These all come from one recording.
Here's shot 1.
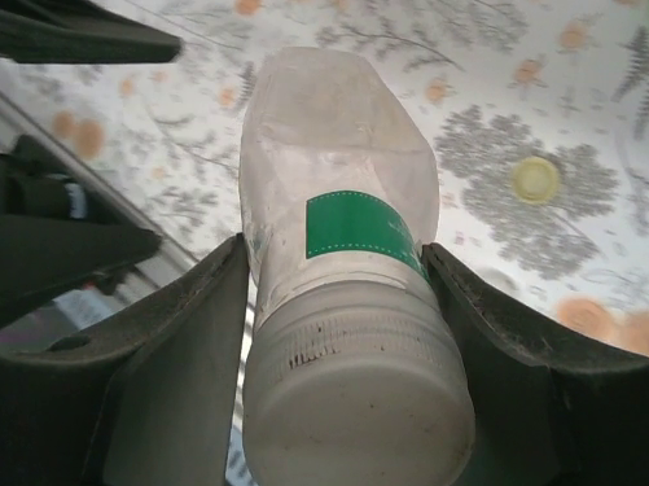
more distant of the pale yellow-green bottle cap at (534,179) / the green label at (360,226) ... pale yellow-green bottle cap
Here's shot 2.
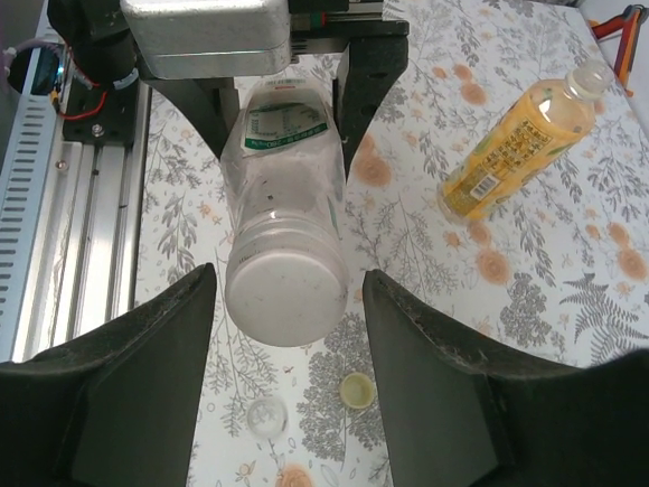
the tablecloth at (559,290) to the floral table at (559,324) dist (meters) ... 0.04
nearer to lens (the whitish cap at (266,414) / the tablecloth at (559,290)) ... whitish cap
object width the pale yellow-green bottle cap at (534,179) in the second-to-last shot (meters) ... 0.03
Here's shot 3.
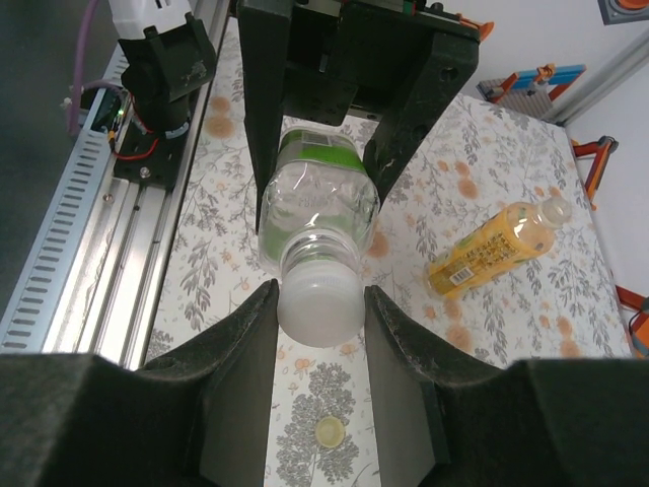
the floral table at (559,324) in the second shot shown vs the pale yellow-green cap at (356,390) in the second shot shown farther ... floral table
